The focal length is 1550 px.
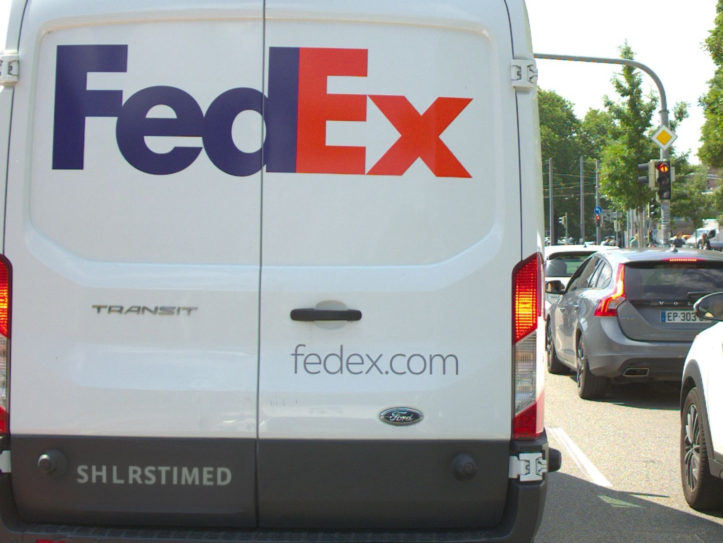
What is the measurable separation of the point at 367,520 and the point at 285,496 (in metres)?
0.28

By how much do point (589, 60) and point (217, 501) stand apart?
28.5 metres

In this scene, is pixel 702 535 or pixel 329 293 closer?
pixel 329 293

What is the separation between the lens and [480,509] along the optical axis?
16.8ft

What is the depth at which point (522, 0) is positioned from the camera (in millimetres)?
5335

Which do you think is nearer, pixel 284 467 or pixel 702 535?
pixel 284 467

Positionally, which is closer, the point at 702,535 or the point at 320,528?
the point at 320,528

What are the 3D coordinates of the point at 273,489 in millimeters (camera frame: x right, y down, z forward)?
(-291, 717, 5129)

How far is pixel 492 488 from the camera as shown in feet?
16.7

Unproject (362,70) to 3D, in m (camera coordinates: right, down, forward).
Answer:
(0.00, -0.68, 5.26)

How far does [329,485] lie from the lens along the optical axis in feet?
16.7

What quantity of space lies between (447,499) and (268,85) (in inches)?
58.9

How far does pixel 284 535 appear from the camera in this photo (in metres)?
5.10

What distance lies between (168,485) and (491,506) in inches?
42.4

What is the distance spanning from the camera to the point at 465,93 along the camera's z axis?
527 cm

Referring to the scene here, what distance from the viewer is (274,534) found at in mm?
5123

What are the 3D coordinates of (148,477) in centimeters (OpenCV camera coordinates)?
(-71, 69, 522)

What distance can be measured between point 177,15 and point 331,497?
1678 mm

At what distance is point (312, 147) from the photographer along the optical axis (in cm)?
520

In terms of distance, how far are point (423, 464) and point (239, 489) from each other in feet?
1.99

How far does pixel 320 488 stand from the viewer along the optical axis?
509 centimetres
